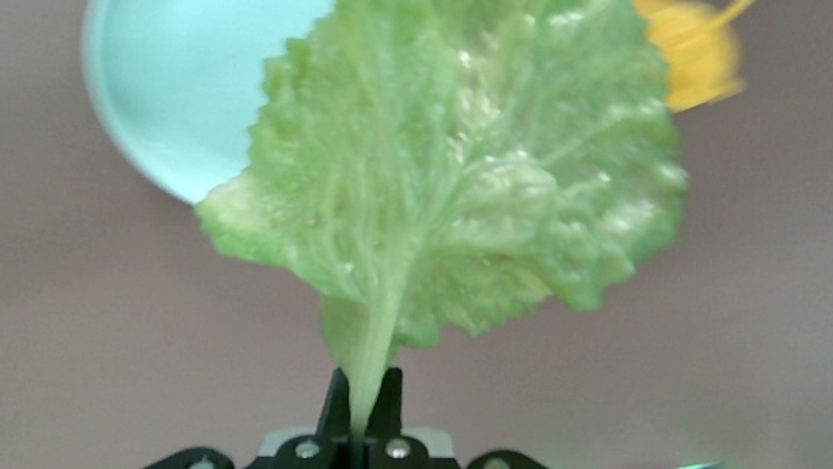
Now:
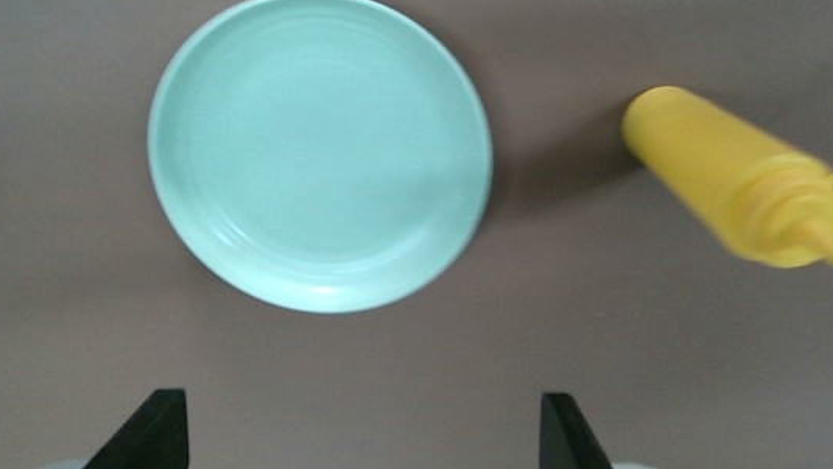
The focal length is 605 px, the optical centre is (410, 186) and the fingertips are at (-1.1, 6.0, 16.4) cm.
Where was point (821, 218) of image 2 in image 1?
[712, 58]
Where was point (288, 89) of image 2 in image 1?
[220, 5]
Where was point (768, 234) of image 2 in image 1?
[663, 80]
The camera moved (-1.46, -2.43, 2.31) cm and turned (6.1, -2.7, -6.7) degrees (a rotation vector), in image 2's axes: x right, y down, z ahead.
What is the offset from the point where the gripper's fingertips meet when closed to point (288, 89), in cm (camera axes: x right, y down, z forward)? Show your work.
Same point in image 1: (220, 5)
Lens distortion: small
Without the rotation = (220, 5) rotated by (-6.1, 2.7, 6.7) degrees = (273, 57)
Shift in y = 57 - 89 = -32 px
Pixels from centre = 57 - 186 = -129 px
Depth = (focal length · move down - pixels from centre · move ahead) / shift = (605 · (-2.43) - (-129) · 2.31) / (-32) = (-1470.15 - (-297.99)) / (-32) = -1172.16 / (-32) = 36.6 cm
Right of the camera = (x - centre x) · depth / focal length = (288 - 410) · 36.6 / 605 = -7.4 cm
Down from the camera = (y - centre y) · depth / focal length = (89 - 186) · 36.6 / 605 = -5.9 cm
Offset = (right, down, depth) - fingertips = (-7.4, -5.9, 36.6) - (-1.1, 6.0, 16.4) = (-6.3, -11.9, 20.2) cm
If I closed now, would that point be between the fingertips? no
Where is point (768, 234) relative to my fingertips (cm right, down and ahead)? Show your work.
Same point in image 1: (663, 80)
Lens distortion: small
Without the rotation = (663, 80) rotated by (-6.1, 2.7, 6.7) degrees = (701, 176)
Shift in x = 701 - 768 = -67 px
Pixels from centre = 701 - 410 = 291 px
Depth = (focal length · move right - pixels from centre · move ahead) / shift = (605 · (-1.46) - 291 · 2.31) / (-67) = (-883.3 - 672.21) / (-67) = -1555.51 / (-67) = 23.2 cm
Right of the camera = (x - centre x) · depth / focal length = (768 - 410) · 23.2 / 605 = 13.7 cm
Down from the camera = (y - centre y) · depth / focal length = (234 - 186) · 23.2 / 605 = 1.8 cm
Offset = (right, down, depth) - fingertips = (13.7, 1.8, 23.2) - (-1.1, 6.0, 16.4) = (14.8, -4.2, 6.8) cm
If I closed now, would that point be between the fingertips? no
